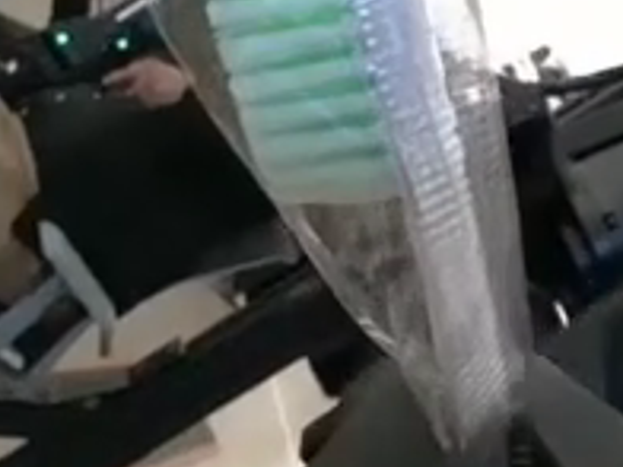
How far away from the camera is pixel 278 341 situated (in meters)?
0.593

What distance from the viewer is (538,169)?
0.887 feet

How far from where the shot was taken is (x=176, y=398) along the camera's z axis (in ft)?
1.972

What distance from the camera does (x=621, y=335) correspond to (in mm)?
166
